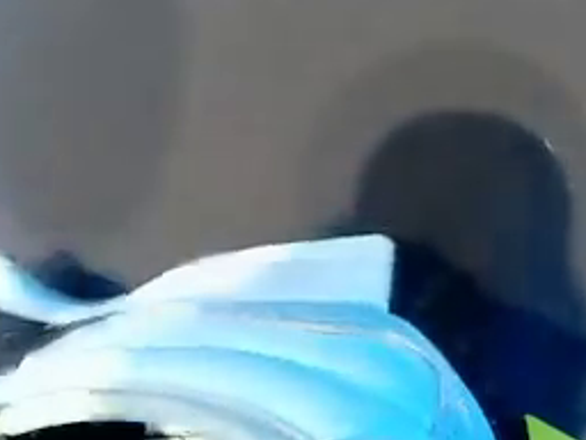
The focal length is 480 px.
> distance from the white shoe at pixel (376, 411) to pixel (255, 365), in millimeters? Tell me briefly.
About 25 mm, straight-line.
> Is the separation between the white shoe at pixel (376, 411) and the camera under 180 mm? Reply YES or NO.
YES
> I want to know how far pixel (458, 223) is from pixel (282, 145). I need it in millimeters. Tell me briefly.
About 64 mm.
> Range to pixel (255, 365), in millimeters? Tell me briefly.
91 mm from the camera.
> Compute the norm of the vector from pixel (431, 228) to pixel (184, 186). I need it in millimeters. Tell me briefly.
Looks like 92 mm.
